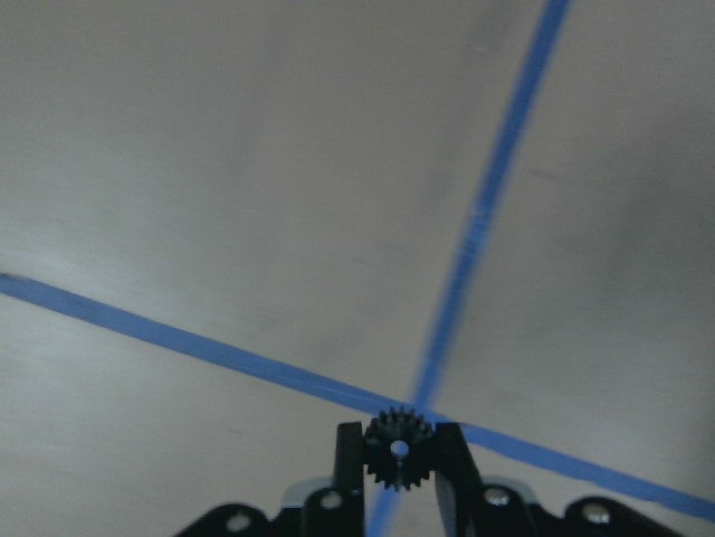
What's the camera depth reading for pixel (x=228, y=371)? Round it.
23 cm
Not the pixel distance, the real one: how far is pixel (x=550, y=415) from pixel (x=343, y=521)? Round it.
16 cm
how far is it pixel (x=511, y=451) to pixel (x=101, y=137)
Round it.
22 cm
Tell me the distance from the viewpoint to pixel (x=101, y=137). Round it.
21 cm
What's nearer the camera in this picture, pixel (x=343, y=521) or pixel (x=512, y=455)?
pixel (x=343, y=521)
